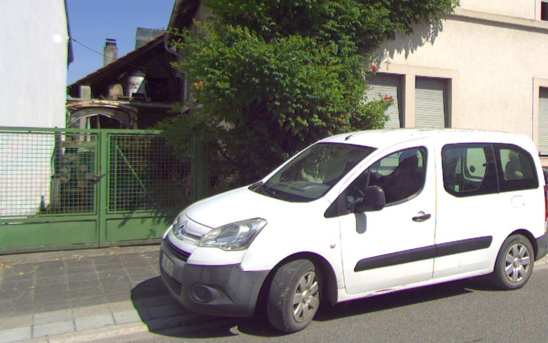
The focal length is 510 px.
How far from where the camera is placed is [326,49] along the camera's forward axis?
7.84 metres

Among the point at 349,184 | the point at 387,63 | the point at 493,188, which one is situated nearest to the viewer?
the point at 349,184

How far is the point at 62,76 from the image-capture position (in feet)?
47.2

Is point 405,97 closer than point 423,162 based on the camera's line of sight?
No

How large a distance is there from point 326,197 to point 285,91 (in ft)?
9.37

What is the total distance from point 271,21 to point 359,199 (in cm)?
391

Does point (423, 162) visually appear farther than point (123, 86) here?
No

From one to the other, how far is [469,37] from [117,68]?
14327 millimetres

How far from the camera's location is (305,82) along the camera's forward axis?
7075mm

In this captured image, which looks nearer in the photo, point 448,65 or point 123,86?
point 448,65

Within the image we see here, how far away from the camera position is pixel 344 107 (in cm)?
835

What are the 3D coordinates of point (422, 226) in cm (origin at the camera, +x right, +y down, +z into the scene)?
(146, 53, 487)

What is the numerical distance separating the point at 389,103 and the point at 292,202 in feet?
15.8

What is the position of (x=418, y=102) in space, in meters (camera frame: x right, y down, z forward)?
(2.63, -1.20, 8.94)

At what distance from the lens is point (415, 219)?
15.8 ft

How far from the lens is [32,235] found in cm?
735

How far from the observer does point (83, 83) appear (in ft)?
57.2

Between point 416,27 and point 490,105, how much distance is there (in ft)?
6.92

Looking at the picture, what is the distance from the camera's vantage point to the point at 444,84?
9038 millimetres

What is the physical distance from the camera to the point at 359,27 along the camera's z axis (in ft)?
26.5

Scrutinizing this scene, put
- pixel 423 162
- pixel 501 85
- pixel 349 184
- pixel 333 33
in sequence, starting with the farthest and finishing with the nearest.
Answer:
pixel 501 85
pixel 333 33
pixel 423 162
pixel 349 184

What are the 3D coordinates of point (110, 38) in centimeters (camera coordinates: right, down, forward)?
(-667, -537, 2244)

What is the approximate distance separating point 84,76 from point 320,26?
11.8 metres
